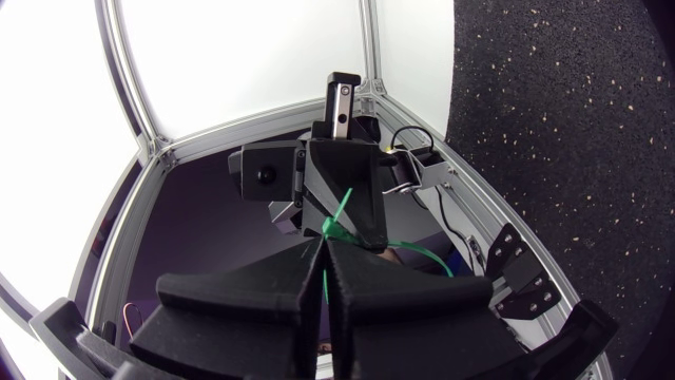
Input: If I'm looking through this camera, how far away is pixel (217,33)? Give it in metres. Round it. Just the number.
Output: 0.54
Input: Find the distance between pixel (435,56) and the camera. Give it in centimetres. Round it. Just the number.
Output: 41
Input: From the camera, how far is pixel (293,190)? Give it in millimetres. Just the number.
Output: 191
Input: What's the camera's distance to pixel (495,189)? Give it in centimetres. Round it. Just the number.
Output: 34
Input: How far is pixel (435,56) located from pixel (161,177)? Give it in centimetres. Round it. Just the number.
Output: 83
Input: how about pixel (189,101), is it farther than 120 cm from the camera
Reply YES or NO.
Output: NO
